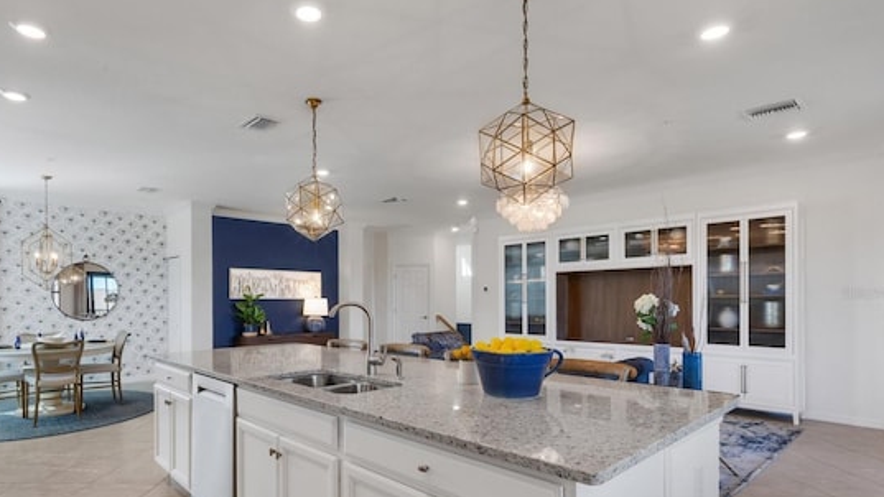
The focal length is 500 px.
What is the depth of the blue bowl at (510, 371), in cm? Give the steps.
Endpoints: (474, 361), (558, 361)
Physical size ≈ 32.1 cm
Apparent size = 558 - 474 = 84 px
Distance = focal length · physical size / apparent size = 500 · 32.1 / 84 = 191.1 cm
